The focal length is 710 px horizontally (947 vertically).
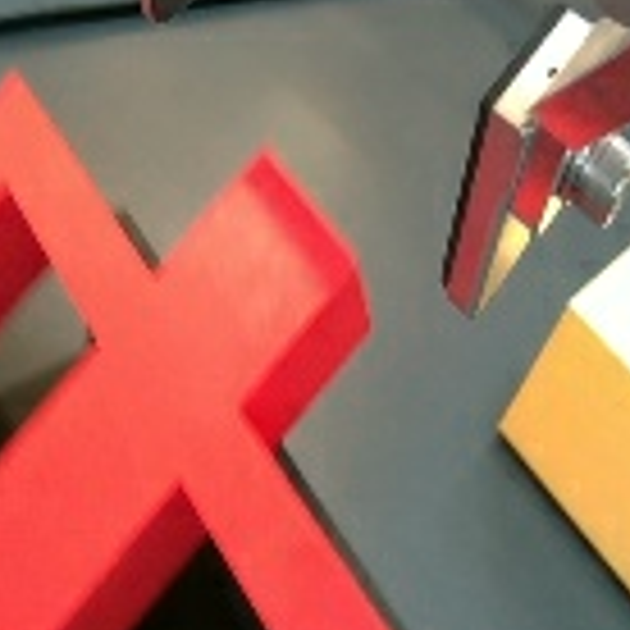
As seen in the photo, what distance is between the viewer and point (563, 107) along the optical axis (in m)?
0.099

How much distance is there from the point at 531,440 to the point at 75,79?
0.220 m

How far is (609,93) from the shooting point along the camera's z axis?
0.313 ft

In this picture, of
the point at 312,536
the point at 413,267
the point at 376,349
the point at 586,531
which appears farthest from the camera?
the point at 413,267

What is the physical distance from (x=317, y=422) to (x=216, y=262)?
0.108 metres

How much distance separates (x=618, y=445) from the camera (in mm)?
241

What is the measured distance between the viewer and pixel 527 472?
0.891ft

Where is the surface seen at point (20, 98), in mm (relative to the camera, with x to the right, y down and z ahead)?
(-74, -41, 173)

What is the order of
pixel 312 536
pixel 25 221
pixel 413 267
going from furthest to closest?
pixel 413 267, pixel 25 221, pixel 312 536

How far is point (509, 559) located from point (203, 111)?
0.195m

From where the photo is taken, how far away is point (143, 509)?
0.454 feet

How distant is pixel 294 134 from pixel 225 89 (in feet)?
0.125

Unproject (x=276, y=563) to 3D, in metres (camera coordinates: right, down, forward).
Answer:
(-0.007, 0.034, 0.131)

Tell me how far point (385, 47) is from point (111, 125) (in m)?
0.196

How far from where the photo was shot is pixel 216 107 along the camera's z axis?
33.5 cm

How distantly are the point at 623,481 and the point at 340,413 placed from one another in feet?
0.311

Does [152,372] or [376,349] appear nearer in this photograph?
[152,372]

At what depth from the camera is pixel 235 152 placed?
319 millimetres

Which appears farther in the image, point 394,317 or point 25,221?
point 394,317

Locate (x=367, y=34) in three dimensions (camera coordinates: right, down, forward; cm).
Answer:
(3.2, -13.0, 43.5)

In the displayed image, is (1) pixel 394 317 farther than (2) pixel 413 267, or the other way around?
(2) pixel 413 267

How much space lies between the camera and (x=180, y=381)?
5.67 inches

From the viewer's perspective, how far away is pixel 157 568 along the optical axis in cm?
15.3
